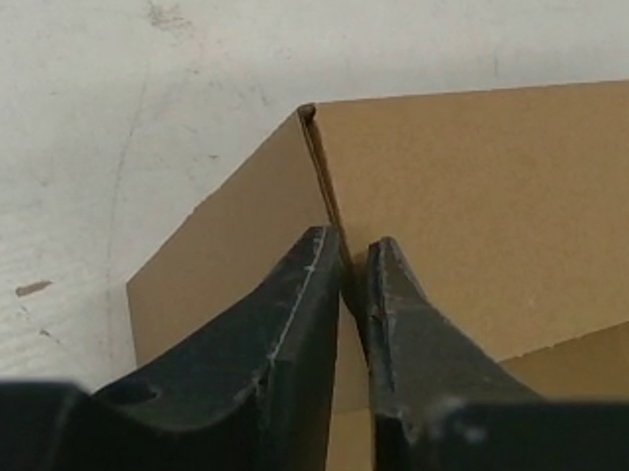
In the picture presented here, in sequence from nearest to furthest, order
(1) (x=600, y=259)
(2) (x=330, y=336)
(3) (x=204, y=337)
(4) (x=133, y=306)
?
1. (3) (x=204, y=337)
2. (2) (x=330, y=336)
3. (1) (x=600, y=259)
4. (4) (x=133, y=306)

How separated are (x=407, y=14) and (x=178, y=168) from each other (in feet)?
0.509

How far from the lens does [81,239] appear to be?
0.309 metres

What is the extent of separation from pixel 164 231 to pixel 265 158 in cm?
16.0

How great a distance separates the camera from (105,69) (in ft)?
1.069

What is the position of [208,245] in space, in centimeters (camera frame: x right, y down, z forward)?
(-2.9, 0.2, 21.6)

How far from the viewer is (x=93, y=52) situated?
12.81 inches

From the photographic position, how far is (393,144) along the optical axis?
15.9 centimetres

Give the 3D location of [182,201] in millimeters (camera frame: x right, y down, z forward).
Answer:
(-55, -14, 329)

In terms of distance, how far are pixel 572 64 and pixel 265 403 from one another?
420mm

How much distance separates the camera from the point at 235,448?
6.3cm

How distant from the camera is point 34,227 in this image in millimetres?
302

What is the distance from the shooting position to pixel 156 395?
7.5 cm

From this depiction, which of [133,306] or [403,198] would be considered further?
[133,306]

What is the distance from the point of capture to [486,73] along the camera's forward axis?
416 mm

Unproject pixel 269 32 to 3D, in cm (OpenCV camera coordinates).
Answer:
(-2.1, -9.6, 36.3)

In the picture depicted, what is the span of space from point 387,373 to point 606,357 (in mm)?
356

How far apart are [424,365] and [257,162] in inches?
3.91

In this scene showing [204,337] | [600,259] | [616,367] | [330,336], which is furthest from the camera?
[616,367]

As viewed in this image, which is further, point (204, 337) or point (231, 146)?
point (231, 146)

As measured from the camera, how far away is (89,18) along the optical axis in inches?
12.88

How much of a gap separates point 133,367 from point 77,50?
131mm

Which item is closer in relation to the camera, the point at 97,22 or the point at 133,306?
the point at 133,306
